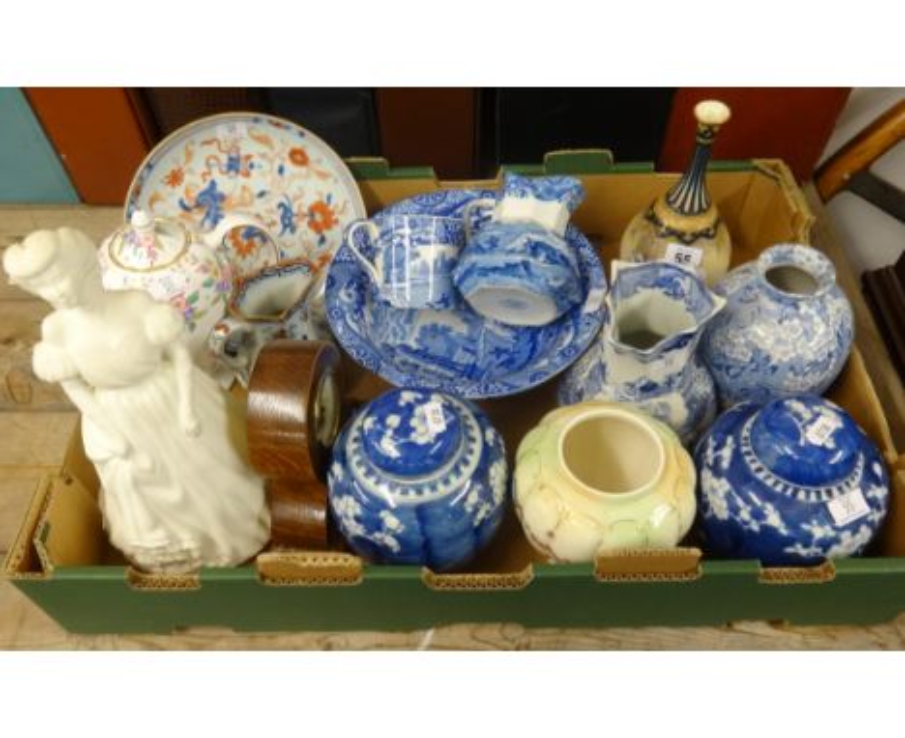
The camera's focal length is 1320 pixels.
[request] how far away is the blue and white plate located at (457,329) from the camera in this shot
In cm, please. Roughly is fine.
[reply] 128 cm
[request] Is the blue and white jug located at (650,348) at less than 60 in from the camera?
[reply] yes
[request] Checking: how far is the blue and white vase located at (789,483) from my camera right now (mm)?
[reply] 1079 mm
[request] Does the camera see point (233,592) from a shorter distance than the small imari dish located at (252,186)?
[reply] yes
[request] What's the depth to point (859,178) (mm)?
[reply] 1466 mm
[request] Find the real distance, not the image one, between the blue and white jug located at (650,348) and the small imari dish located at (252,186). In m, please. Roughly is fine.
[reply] 0.46 m
